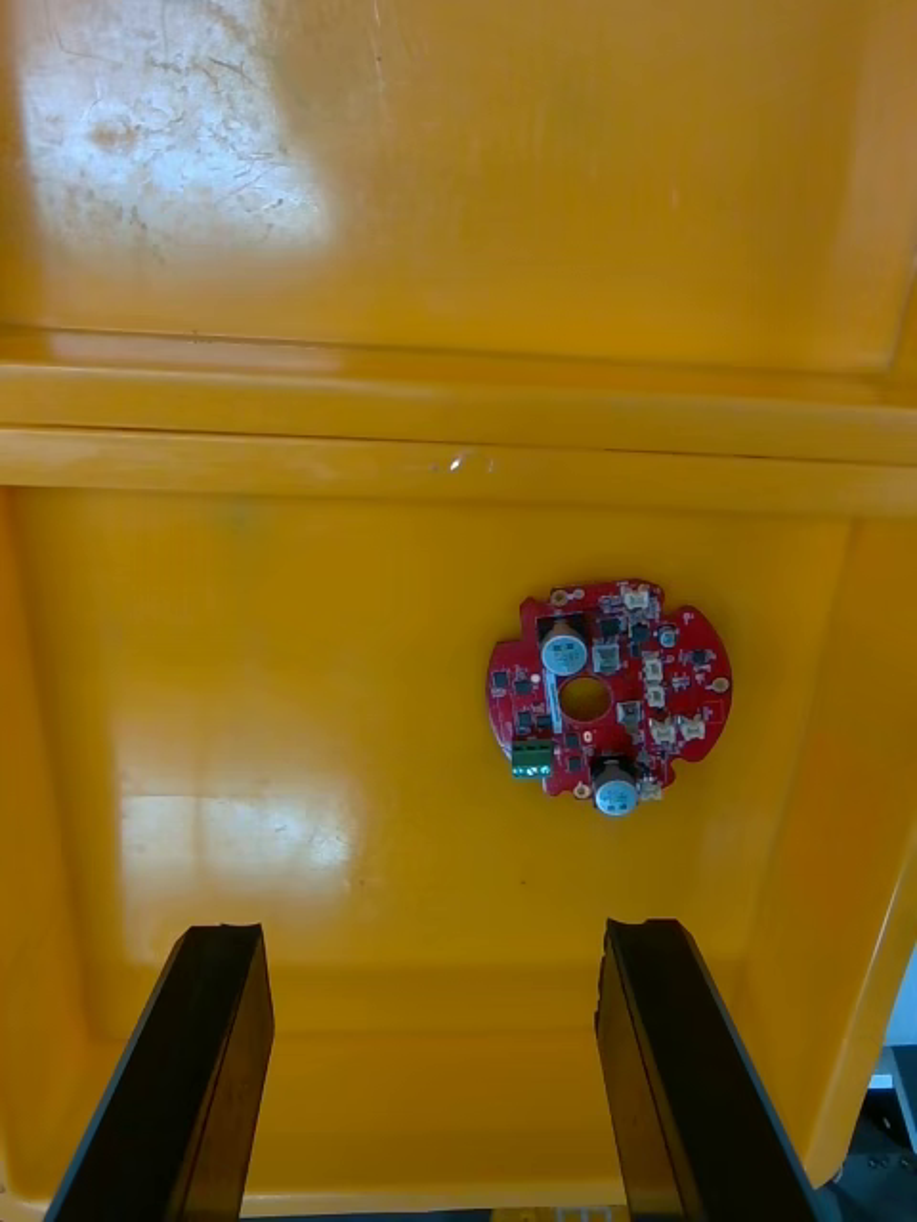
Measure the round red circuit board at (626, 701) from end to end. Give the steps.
Actual span ~ 8.7 cm
Opposite edges: (513, 641), (712, 747)
Span in the image = sqrt((712 - 513)**2 + (747 - 641)**2) = 225 px
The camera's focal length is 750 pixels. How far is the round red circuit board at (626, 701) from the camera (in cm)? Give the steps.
Depth = focal length * actual span / span in the image = 750 * 8.7 / 225 = 29.0 cm
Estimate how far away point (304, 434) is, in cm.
19.0
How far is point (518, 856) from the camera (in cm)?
31.7
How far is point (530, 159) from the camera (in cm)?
22.7
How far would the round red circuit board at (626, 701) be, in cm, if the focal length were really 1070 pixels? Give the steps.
Depth = focal length * actual span / span in the image = 1070 * 8.7 / 225 = 41.4 cm
